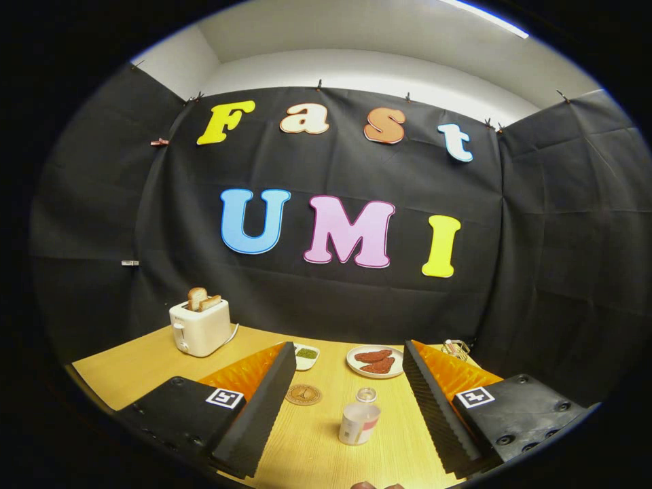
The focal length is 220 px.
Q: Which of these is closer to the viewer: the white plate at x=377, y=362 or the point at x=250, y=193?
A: The white plate at x=377, y=362.
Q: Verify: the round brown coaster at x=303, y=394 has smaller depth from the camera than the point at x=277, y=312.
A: Yep.
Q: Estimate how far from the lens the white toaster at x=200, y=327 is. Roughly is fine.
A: 53cm.
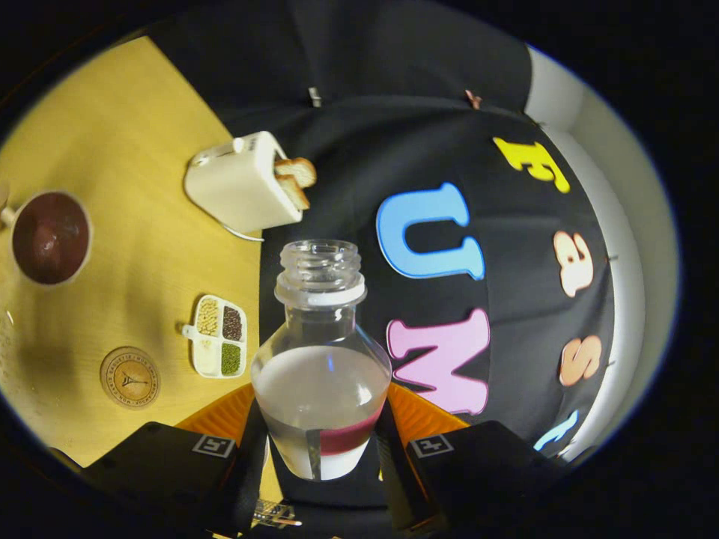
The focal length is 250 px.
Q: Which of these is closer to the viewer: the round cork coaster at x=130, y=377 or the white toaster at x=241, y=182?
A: The round cork coaster.
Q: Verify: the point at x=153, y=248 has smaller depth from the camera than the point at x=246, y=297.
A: Yep.
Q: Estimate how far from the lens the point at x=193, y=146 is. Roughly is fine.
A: 37cm.
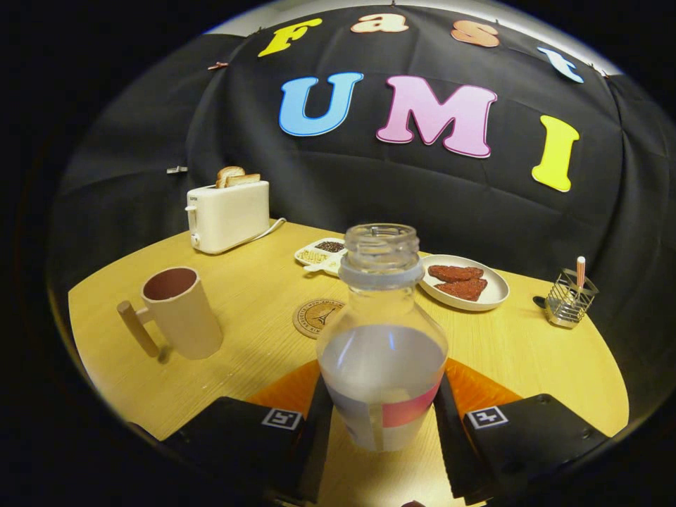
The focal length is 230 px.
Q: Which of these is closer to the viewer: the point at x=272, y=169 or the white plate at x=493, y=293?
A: The white plate at x=493, y=293.
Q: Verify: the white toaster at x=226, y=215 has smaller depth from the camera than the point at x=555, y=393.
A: Nope.
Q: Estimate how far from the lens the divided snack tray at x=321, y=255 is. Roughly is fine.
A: 48cm.
